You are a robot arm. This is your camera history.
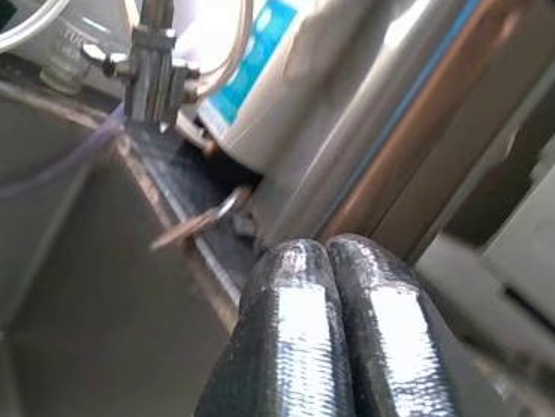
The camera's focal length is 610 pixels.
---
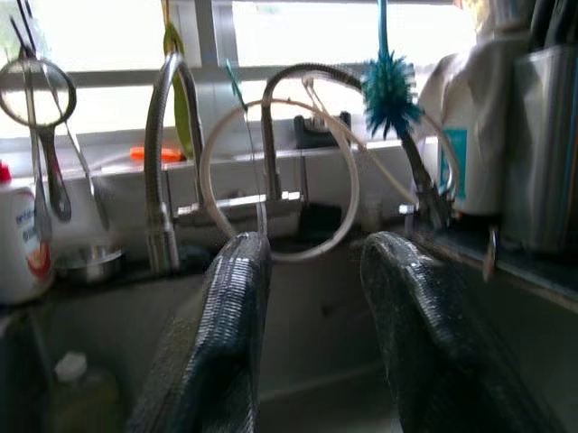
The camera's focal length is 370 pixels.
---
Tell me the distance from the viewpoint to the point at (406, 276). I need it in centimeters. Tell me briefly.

Close to 7.2 cm.

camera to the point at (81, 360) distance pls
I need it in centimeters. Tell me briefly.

About 40.9 cm.

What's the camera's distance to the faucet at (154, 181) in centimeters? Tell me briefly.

Its depth is about 29.9 cm.

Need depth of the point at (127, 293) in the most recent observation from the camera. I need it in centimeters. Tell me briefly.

Around 46.0 cm.

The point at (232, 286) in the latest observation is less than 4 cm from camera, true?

No.

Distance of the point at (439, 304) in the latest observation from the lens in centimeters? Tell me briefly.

That's 6.3 cm.

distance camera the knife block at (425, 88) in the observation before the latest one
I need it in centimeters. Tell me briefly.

37.8 cm or so.

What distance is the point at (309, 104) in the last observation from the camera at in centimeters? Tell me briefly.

The camera is 50.3 cm from the point at (309, 104) in the last observation.

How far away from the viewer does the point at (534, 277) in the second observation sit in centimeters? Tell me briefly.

Around 38.2 cm.

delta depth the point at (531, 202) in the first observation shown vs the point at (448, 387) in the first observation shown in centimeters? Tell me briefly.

59.7 cm.

